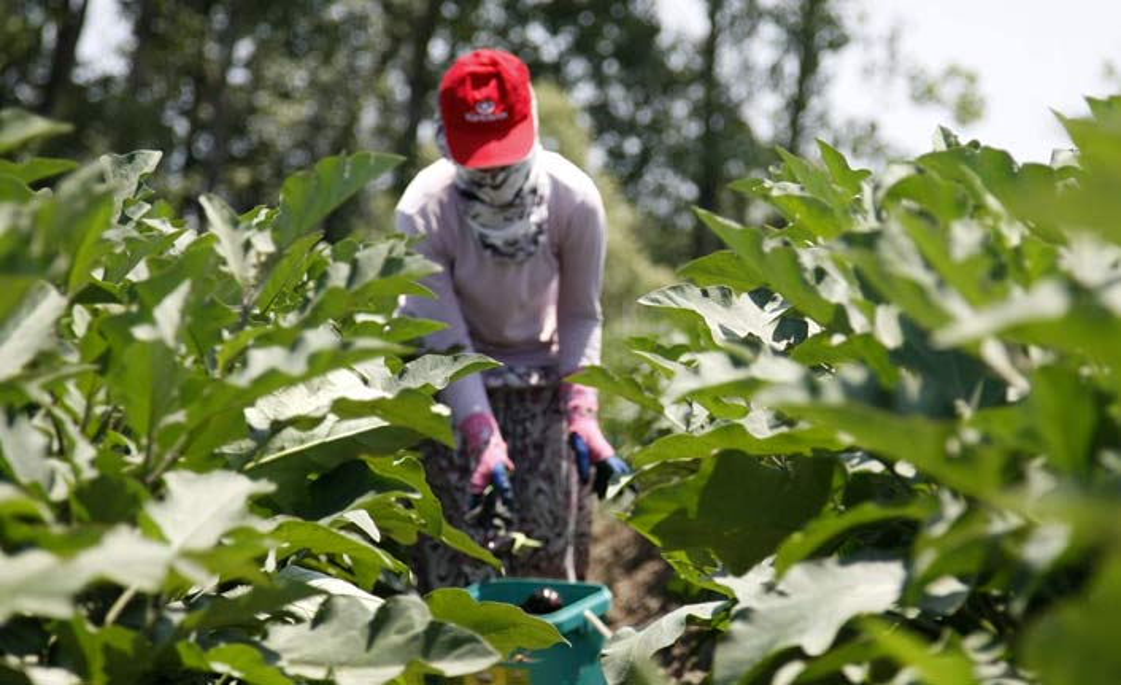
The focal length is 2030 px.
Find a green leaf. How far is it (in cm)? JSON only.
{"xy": [740, 441], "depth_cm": 267.0}
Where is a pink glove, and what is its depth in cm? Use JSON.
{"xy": [485, 450], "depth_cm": 424.3}
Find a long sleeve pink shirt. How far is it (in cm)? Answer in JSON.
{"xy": [510, 288], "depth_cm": 447.0}
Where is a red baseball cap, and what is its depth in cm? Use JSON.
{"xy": [488, 110], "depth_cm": 435.9}
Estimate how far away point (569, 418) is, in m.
4.508
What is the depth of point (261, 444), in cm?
267.9
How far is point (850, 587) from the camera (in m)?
2.467
